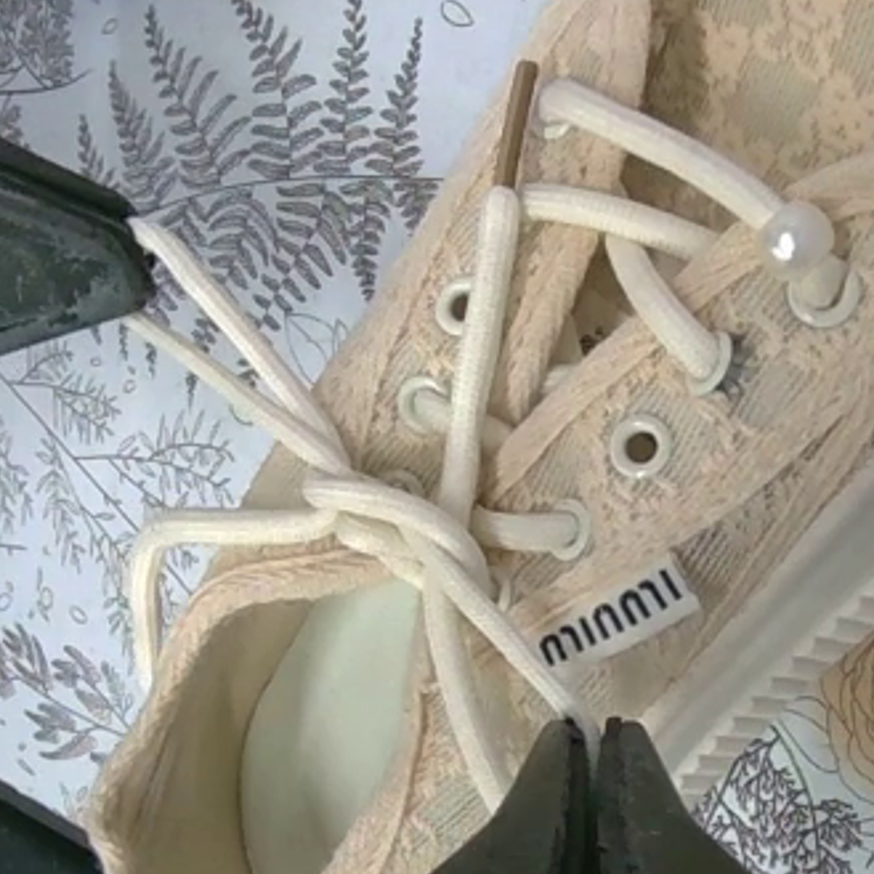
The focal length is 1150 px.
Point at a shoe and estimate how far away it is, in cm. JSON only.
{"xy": [665, 410], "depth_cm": 15.3}
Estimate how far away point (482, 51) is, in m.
0.236
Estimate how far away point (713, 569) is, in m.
0.154
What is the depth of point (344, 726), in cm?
18.2
